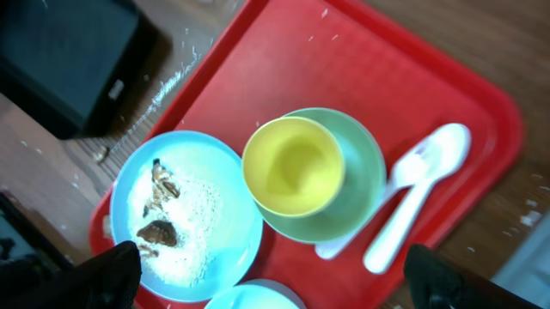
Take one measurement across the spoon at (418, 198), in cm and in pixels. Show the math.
True size ≈ 15.8 cm
Endpoints: (378, 273), (459, 124)
Apparent size = √((459 - 378)² + (273 - 124)²) = 170 px
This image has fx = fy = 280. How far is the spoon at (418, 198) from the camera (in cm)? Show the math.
Depth = focal length · true size / apparent size = 280 · 15.8 / 170 = 26.0 cm
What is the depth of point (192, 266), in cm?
30.9
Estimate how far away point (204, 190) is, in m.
0.310
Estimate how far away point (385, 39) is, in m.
0.279
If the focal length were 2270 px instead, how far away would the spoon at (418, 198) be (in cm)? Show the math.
Depth = focal length · true size / apparent size = 2270 · 15.8 / 170 = 211.0 cm
